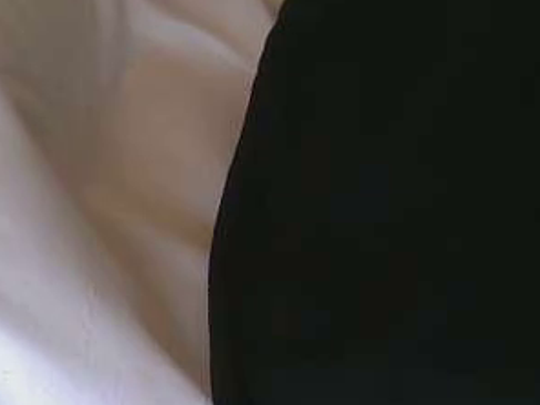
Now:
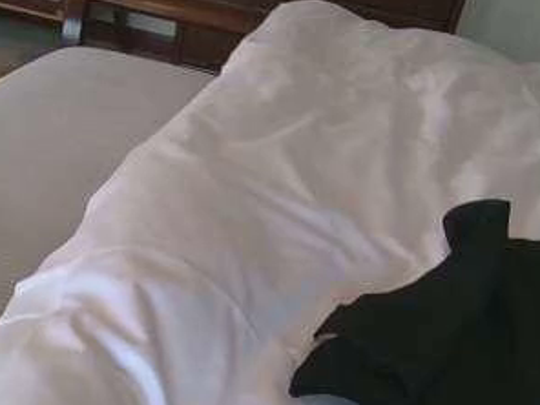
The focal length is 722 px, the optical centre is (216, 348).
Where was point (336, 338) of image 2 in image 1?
out of view
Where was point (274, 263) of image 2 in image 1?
out of view
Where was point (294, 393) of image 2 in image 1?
out of view
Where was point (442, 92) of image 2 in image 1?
out of view
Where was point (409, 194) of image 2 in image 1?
out of view
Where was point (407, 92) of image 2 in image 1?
out of view
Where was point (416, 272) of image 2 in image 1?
out of view
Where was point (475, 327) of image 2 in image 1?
out of view
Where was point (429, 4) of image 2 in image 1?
out of view
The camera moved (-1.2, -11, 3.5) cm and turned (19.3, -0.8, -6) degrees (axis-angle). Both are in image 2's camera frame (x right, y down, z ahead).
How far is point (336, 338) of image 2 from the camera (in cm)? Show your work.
Match in image 1: out of view, so can't triangulate
Depth: about 44.4 cm
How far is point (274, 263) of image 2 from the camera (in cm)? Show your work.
Match in image 1: out of view, so can't triangulate
Depth: about 52.0 cm
